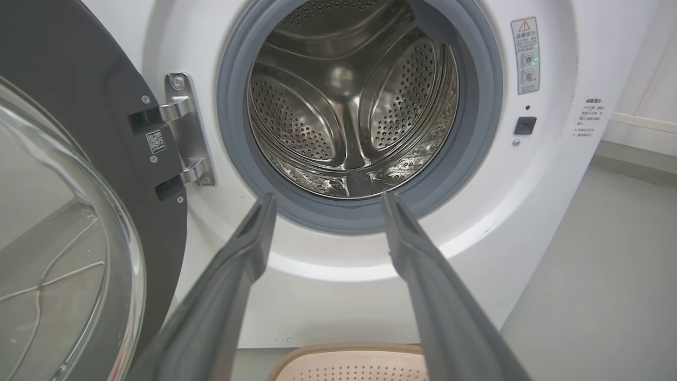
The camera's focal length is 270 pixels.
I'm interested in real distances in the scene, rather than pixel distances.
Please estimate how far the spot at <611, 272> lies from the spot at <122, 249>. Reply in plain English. Straight-line distance, the spot at <611, 272> to the spot at <122, 249>: 108.6 cm.
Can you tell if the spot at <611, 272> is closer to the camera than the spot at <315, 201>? No
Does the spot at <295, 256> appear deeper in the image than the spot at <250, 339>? No
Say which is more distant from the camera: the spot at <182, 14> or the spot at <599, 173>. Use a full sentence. As for the spot at <182, 14> and the spot at <599, 173>, the farther away is the spot at <599, 173>.
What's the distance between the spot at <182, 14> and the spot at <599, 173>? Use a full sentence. The distance of the spot at <182, 14> from the spot at <599, 173> is about 168.6 cm.
